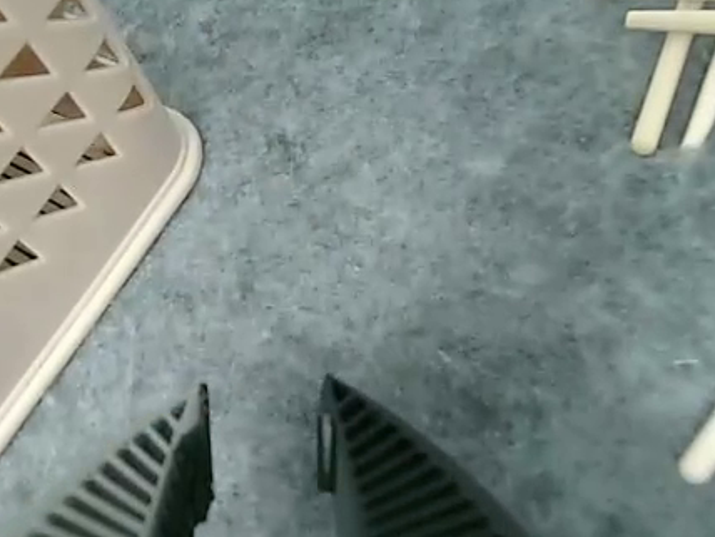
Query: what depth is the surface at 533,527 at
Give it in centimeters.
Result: The camera is 14.9 centimeters from the surface at 533,527.
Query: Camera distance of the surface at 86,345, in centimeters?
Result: I'd say 17.9 centimeters.
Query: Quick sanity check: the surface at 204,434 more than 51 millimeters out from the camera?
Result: yes
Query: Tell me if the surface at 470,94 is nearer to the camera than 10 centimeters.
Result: no
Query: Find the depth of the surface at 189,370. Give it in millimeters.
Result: Approximately 172 millimeters.
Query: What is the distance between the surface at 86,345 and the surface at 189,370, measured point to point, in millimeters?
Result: 28 millimeters
